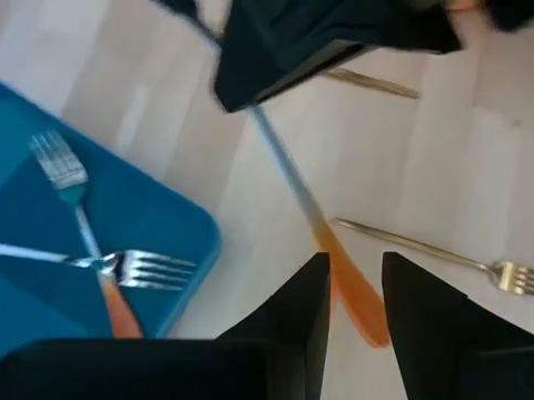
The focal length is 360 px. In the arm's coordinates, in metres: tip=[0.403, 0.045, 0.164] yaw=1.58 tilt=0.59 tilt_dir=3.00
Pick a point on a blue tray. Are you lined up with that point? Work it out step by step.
Blue tray: at (32, 300)
Going straight down, the gripper lands at: (313, 280)
Gap right in the picture ≈ -0.200 m
Gap up in the picture ≈ -0.015 m
Picture right, in the arm's axes = (cos(yaw), sin(yaw)) = (cos(1.58), sin(1.58)) = (-0.009, 1.000)
Picture up, in the arm's axes = (-sin(yaw), cos(yaw)) = (-1.000, -0.009)
Move = gap right · picture right + gap up · picture up = -0.200 · (-0.009, 1.000) + (-0.015) · (-1.000, -0.009) = (0.017, -0.200) m
Goal = tip + move = (0.403, 0.045) + (0.017, -0.200) = (0.420, -0.155) m
Length of the move = √(0.017² + (-0.200)²) = 0.201 m
Lined up (within 0.02 m)? 0.201 ≥ 0.02, so no
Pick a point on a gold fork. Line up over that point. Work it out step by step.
Gold fork: at (516, 279)
Going straight down, the gripper lands at: (313, 280)
Gap right in the picture ≈ 0.165 m
Gap up in the picture ≈ 0.000 m
Picture right, in the arm's axes = (cos(yaw), sin(yaw)) = (cos(1.58), sin(1.58)) = (-0.009, 1.000)
Picture up, in the arm's axes = (-sin(yaw), cos(yaw)) = (-1.000, -0.009)
Move = gap right · picture right + gap up · picture up = 0.165 · (-0.009, 1.000) + 0.000 · (-1.000, -0.009) = (-0.001, 0.165) m
Goal = tip + move = (0.403, 0.045) + (-0.001, 0.165) = (0.402, 0.210) m
Length of the move = √((-0.001)² + 0.165²) = 0.165 m
Already lined up (within 0.02 m)? 0.165 ≥ 0.02, so no
